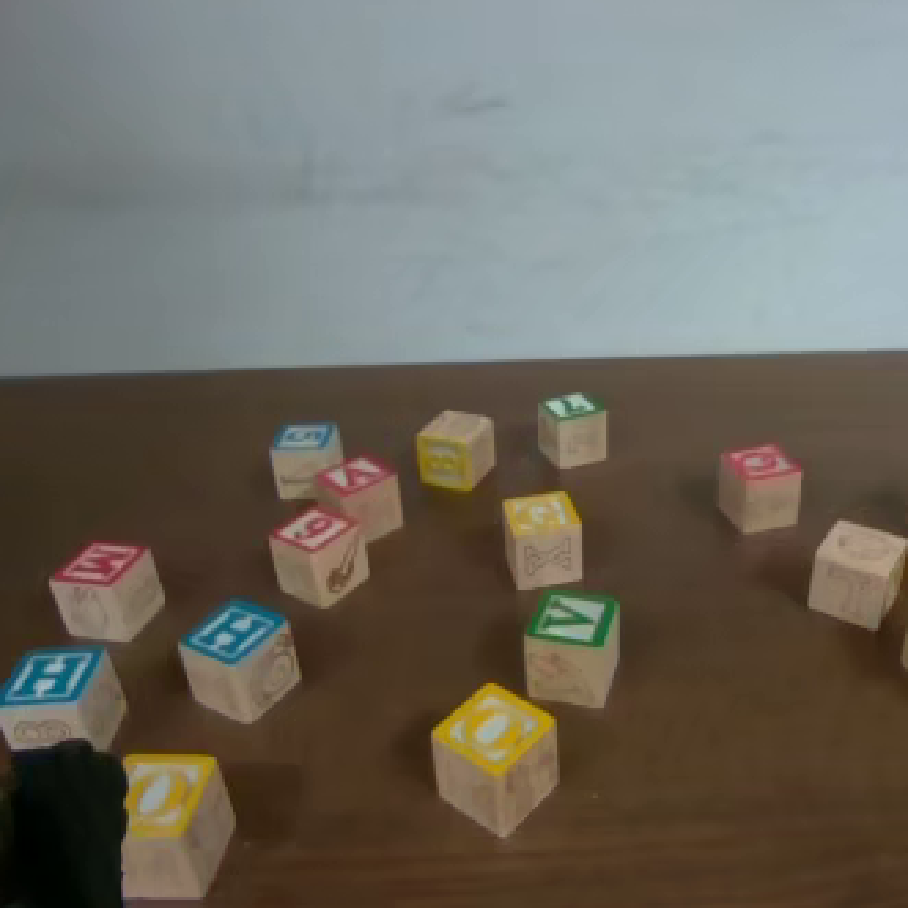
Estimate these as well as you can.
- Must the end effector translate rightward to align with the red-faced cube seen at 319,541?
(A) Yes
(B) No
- B
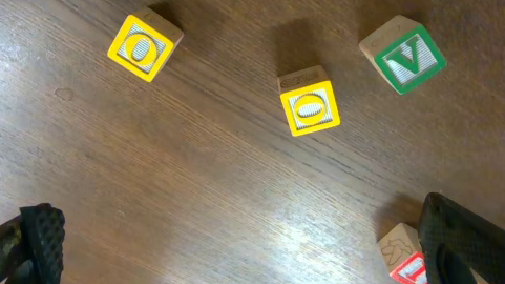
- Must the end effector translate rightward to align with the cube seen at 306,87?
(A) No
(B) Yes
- B
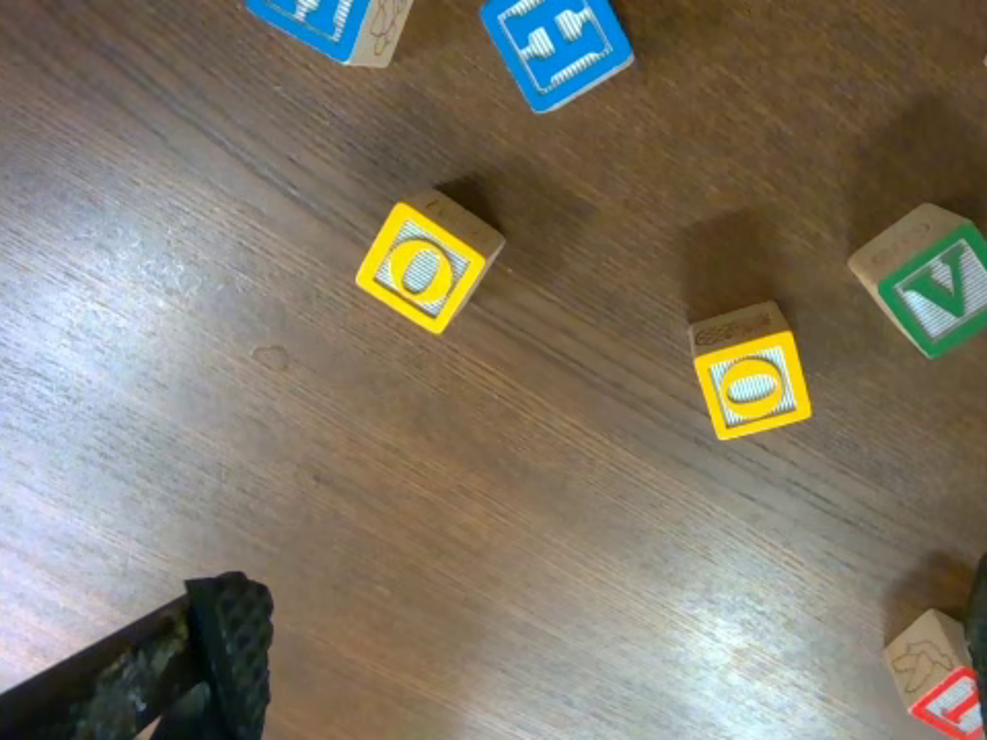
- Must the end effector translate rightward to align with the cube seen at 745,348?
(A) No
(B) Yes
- B
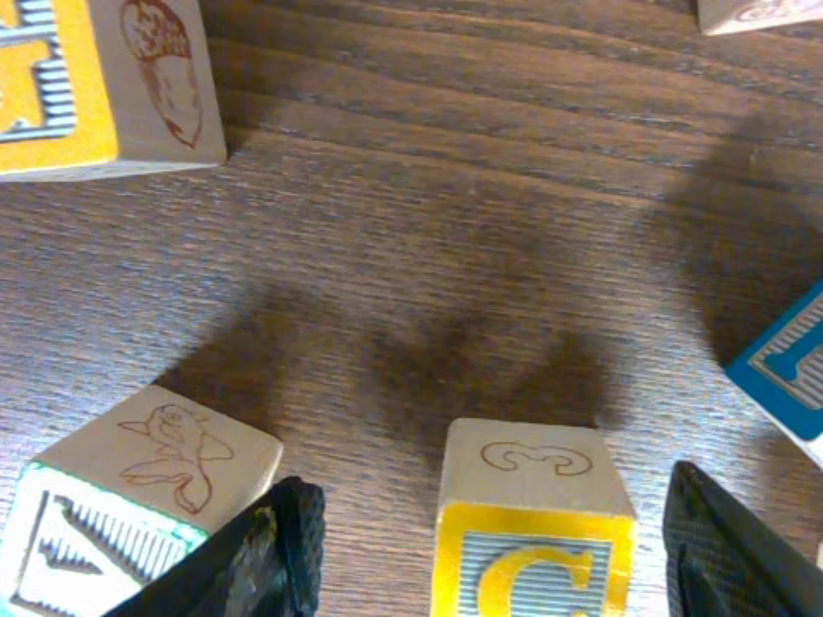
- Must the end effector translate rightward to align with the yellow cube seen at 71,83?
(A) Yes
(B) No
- B
